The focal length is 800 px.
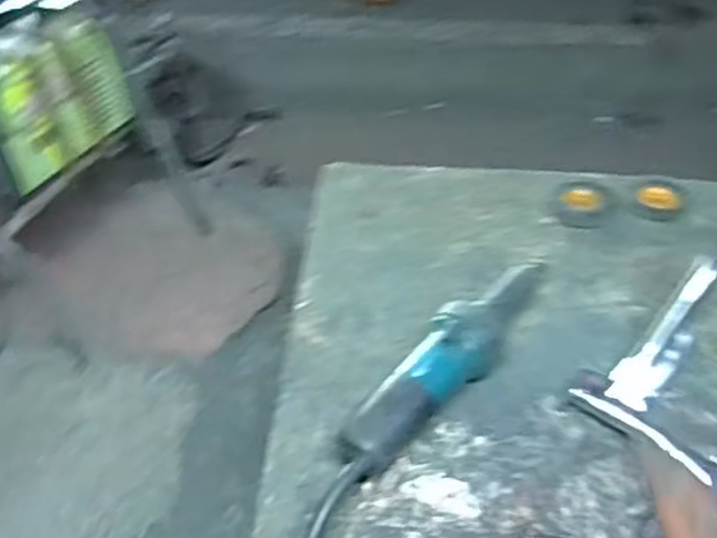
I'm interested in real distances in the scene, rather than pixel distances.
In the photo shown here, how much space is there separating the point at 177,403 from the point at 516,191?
0.639m

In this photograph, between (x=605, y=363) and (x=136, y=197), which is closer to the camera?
(x=605, y=363)

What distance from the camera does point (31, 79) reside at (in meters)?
1.213

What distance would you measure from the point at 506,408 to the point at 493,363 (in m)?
0.058

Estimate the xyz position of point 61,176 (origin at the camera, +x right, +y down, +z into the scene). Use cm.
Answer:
(-49.5, -14.8, 133.6)

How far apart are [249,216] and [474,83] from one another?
81.9cm

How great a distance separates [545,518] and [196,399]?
27.38 inches

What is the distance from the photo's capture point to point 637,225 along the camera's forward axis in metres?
1.103

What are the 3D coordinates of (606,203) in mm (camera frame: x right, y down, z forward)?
(327, -80, 1130)

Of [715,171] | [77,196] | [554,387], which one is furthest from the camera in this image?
[715,171]

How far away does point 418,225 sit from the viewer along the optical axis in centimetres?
112.3

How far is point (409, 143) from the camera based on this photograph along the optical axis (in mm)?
2298

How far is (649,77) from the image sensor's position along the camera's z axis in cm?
206.1

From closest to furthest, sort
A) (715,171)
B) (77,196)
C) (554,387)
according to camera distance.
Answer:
1. (554,387)
2. (77,196)
3. (715,171)

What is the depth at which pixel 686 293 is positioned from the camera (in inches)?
35.49

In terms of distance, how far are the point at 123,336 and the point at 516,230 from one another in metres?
0.725

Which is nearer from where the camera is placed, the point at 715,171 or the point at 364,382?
the point at 364,382

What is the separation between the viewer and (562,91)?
2.169 meters

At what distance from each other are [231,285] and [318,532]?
801mm

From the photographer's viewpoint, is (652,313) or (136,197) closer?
(652,313)

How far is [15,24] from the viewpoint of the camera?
129.5cm

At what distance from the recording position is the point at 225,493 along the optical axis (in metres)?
1.282

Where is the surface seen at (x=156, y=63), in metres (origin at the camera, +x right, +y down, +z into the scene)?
(-0.368, -0.361, 1.488)
